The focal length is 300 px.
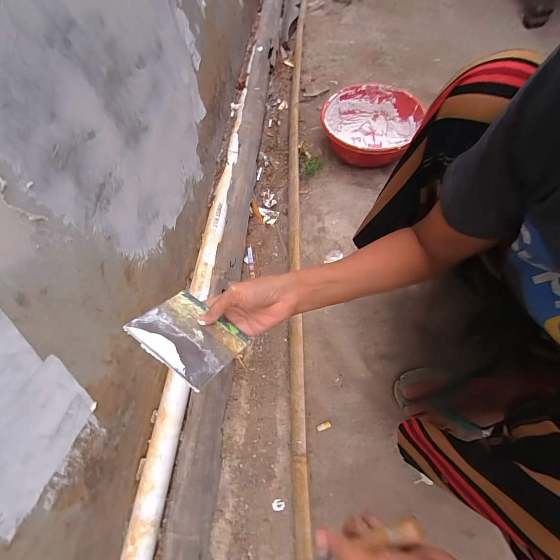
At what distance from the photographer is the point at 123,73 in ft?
1.409

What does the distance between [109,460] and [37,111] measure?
45.5 cm

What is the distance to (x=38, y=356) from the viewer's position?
318mm

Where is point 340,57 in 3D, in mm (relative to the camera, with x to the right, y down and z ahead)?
(215, -799, 1064)

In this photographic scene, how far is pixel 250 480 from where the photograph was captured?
0.524 meters

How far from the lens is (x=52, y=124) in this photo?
323 millimetres

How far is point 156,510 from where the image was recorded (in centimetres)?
47.7

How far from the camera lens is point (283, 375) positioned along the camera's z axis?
1.950 ft

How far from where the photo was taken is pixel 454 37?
3.448ft

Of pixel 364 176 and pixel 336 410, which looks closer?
pixel 336 410

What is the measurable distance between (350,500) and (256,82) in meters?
1.076

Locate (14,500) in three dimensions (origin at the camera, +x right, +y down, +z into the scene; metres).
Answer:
(-0.270, 0.224, 0.302)

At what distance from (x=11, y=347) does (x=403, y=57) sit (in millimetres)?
1327

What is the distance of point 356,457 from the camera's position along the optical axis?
1.730 ft

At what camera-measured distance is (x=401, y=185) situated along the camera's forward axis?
429 millimetres

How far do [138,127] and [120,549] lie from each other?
0.666 metres

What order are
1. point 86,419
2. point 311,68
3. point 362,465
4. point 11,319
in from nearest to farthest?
1. point 11,319
2. point 86,419
3. point 362,465
4. point 311,68

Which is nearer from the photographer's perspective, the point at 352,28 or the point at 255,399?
the point at 255,399

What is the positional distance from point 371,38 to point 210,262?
1079mm

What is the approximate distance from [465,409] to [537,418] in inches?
11.80

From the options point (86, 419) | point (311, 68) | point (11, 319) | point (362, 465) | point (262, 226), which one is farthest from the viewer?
point (311, 68)

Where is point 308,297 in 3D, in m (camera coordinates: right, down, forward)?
(0.034, 0.021, 0.359)
